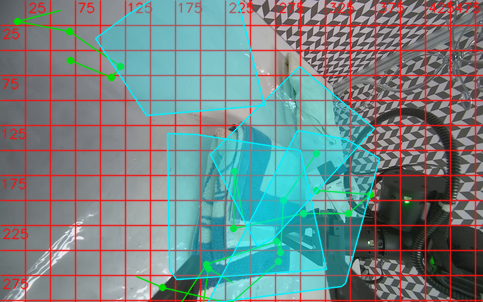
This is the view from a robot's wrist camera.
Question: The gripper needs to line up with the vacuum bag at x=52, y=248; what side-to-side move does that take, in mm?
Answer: 168 millimetres to the left.

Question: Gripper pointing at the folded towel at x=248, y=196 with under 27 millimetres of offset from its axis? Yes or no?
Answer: No.

